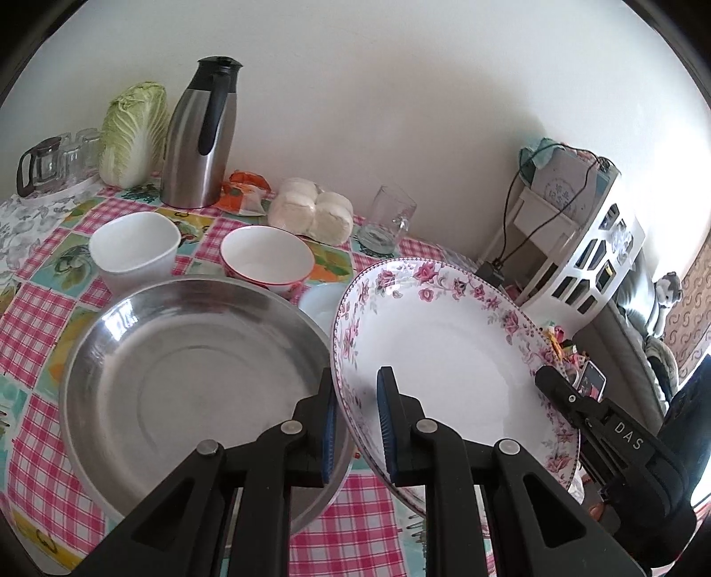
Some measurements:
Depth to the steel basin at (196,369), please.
~19.9 cm

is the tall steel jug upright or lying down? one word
upright

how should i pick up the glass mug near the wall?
gently, by its handle

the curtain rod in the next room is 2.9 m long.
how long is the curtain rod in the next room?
the curtain rod is 2.9 m long.

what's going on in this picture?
a black gripper is by a white plate with a pink floral border, over a table with a checked cloth holding a big metal basin, bowls, a cabbage, a steel jug and a glass mug.

